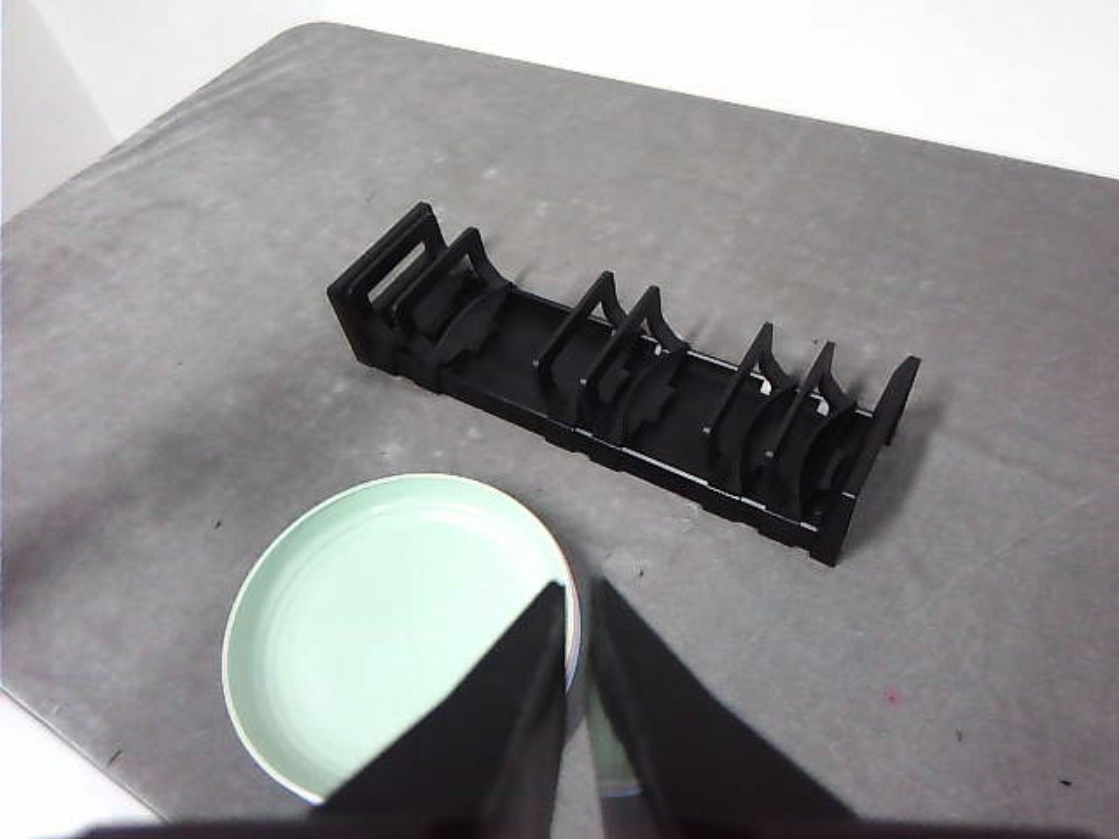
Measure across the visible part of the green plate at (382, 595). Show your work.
Real span: about 21.0 cm
Opposite edges: (225, 694), (554, 543)
Apparent span = sqrt((554 - 225)^2 + (694 - 543)^2) = 362 px
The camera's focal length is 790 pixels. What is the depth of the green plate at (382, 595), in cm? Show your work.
Depth = focal length * real span / apparent span = 790 * 21.0 / 362 = 45.8 cm
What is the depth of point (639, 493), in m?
0.544
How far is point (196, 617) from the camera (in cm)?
51.8
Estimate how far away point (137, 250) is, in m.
0.773
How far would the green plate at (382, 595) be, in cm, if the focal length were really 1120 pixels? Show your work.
Depth = focal length * real span / apparent span = 1120 * 21.0 / 362 = 65.0 cm
